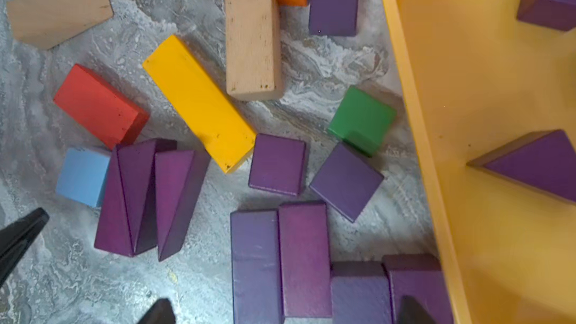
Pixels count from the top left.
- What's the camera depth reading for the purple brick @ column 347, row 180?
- 19.3 centimetres
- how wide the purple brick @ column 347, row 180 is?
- 3.0 centimetres
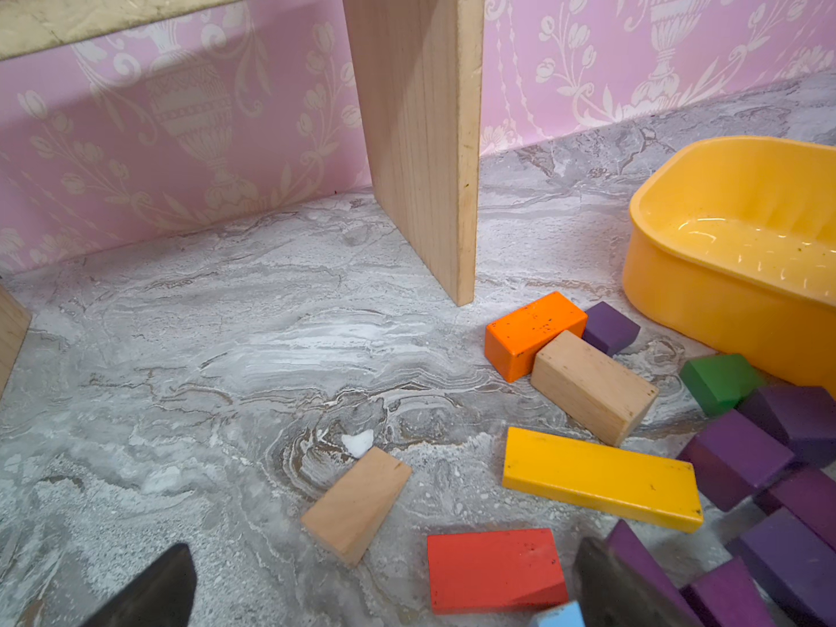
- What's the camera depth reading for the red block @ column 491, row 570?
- 17.8 centimetres
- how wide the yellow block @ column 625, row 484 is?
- 3.2 centimetres
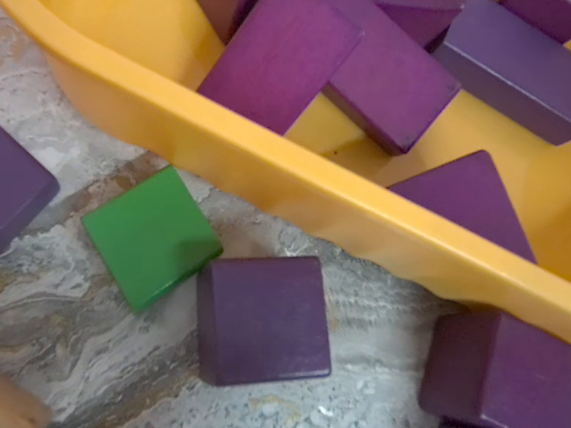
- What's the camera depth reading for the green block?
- 14.0 centimetres
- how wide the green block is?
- 3.0 centimetres
